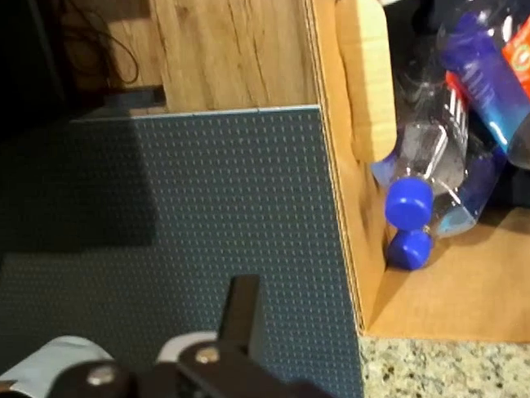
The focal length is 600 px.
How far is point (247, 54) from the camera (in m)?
1.55
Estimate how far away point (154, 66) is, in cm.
159.7
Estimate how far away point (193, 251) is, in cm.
177.5
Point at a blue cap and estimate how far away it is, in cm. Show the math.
Position in the image: (407, 201)
Endpoints: (405, 230), (412, 177)
Size in the image = sqrt((412 - 405)**2 + (230 - 177)**2) = 53 px
True size ~ 3.4 cm
Depth = focal length * true size / size in the image = 600 * 3.4 / 53 = 38.5 cm
